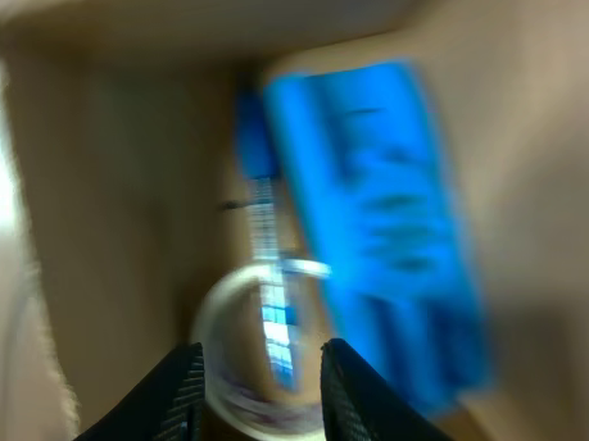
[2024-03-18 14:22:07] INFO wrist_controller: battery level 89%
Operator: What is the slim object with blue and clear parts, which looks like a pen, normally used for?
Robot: Writing
Operator: How far is the surface at (443, 277) from me, looking through this camera? A rough figure will do.
Robot: 17 cm
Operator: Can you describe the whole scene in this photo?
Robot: A blurry view looks down into what seems to be a brown cardboard box holding a bright blue item, a slim pen-like object with blue and clear parts, and a pale ring-shaped object. Two dark gripper fingers reach in from the bottom edge.
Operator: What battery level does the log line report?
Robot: 89%
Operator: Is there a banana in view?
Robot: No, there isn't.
